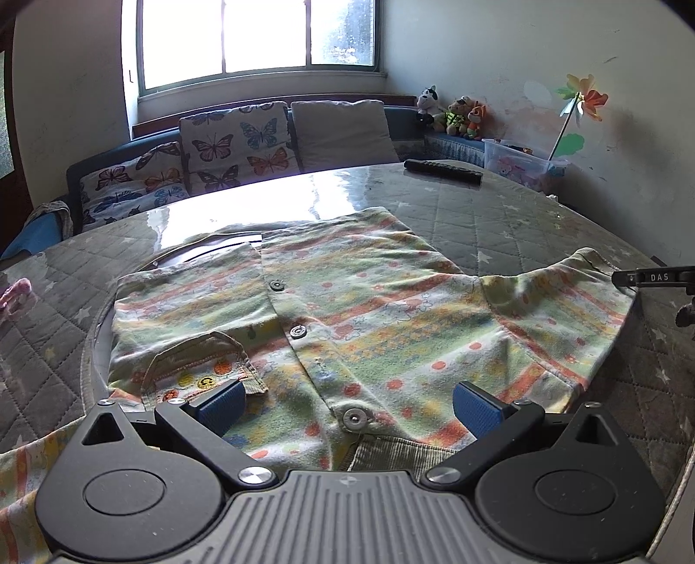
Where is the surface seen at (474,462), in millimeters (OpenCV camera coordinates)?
(29, 36, 64)

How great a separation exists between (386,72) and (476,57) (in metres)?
1.087

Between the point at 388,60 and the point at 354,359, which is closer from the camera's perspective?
the point at 354,359

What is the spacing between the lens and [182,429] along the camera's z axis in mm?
77

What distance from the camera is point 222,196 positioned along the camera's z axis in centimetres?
50.4

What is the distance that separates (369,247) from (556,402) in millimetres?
243

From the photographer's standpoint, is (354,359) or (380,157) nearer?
(354,359)

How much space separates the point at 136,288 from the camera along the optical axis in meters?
0.286

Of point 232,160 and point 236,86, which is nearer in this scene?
point 232,160

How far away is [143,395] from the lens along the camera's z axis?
187mm

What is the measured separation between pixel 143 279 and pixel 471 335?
1.067 feet

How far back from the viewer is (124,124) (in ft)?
4.283

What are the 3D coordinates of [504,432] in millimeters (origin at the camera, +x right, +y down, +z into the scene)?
(43, 36, 78)

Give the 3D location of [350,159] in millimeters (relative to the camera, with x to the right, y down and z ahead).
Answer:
(0, -846, 1749)

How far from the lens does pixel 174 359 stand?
0.209m

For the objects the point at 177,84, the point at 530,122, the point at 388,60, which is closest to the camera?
the point at 530,122

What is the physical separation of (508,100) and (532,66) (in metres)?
0.293

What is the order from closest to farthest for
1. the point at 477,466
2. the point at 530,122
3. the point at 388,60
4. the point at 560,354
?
the point at 477,466, the point at 560,354, the point at 530,122, the point at 388,60

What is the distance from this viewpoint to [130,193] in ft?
4.196

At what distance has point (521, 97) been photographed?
140.0cm

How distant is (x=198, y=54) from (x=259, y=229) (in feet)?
8.340

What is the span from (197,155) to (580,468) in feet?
5.989

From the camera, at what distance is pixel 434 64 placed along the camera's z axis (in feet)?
6.099
